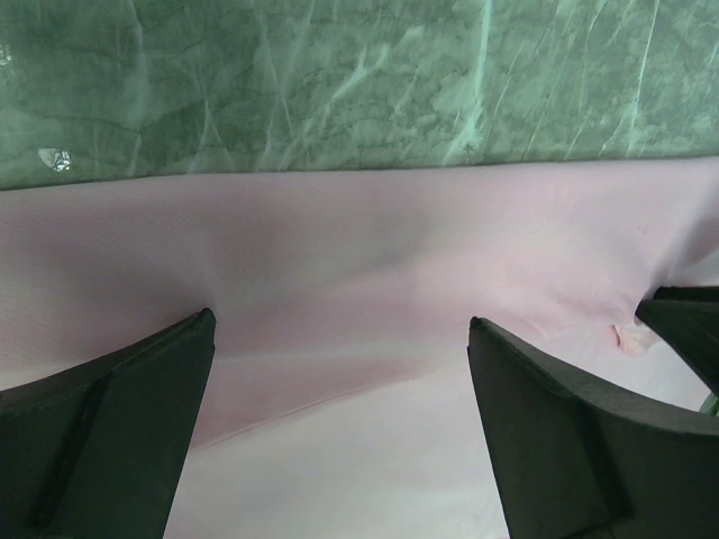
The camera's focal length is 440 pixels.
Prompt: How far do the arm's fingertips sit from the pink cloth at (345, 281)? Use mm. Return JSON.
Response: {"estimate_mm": 32}

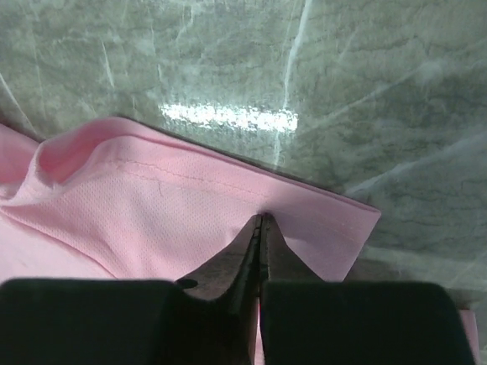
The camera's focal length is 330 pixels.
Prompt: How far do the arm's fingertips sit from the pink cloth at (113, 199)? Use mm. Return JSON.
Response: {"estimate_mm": 79}

